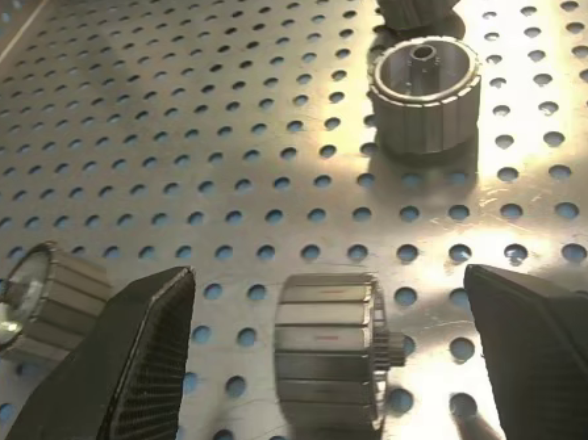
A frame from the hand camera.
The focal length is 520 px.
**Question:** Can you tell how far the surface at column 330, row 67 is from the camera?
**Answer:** approximately 22.1 centimeters

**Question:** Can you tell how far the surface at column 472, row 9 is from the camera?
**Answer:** approximately 21.9 centimeters

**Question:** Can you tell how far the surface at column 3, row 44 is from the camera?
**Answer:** approximately 31.6 centimeters

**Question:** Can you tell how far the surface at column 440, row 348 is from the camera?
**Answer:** approximately 13.4 centimeters

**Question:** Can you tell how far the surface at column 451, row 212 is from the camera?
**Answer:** approximately 16.1 centimeters

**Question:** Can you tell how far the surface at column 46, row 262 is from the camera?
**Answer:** approximately 15.2 centimeters

